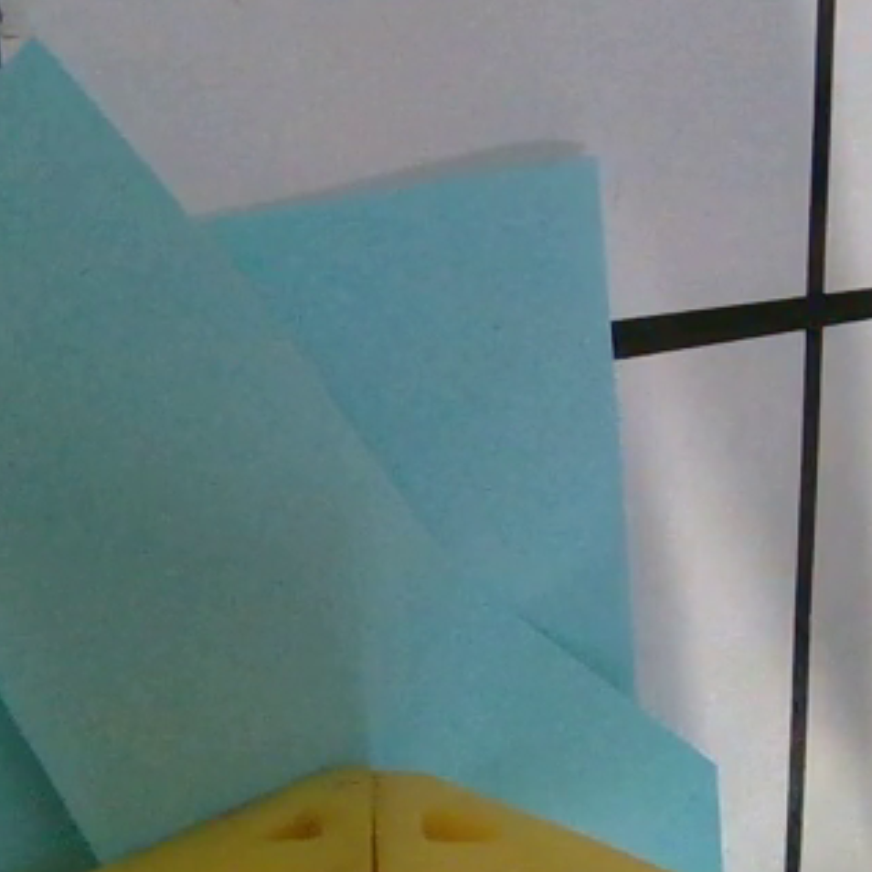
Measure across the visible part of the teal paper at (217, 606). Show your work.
Actual size ~ 3.3 cm
Edges: (45, 767), (374, 461)
Size in pixels = sqrt((374 - 45)**2 + (767 - 461)**2) = 449 px
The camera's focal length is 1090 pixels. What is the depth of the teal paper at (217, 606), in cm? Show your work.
Depth = focal length * actual size / size in pixels = 1090 * 3.3 / 449 = 8.0 cm
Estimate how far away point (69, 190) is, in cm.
7.0
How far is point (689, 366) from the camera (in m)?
0.116
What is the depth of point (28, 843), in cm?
7.6
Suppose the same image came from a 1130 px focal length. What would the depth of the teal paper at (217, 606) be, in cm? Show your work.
Depth = focal length * actual size / size in pixels = 1130 * 3.3 / 449 = 8.3 cm
